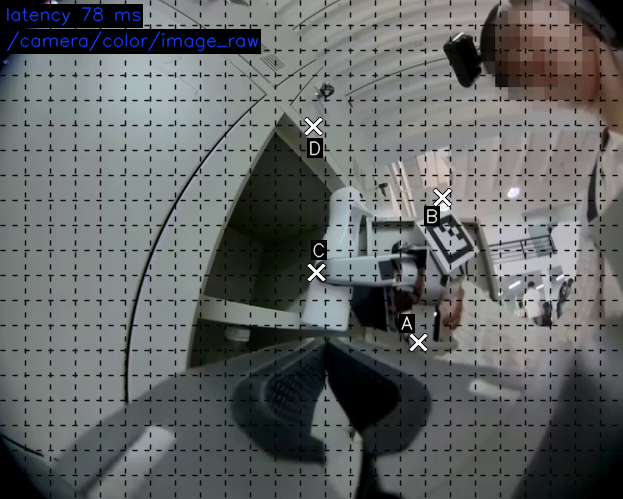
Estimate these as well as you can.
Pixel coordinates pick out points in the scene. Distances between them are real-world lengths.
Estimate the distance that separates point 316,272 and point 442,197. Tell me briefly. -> The distance is about 193.1 inches.
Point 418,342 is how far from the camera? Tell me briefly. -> About 5.4 inches.
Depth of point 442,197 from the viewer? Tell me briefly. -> Its depth is about 135.0 inches.
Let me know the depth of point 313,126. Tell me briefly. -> The camera is 8.2 inches from point 313,126.
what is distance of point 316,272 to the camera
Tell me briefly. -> 6.6 inches or so.
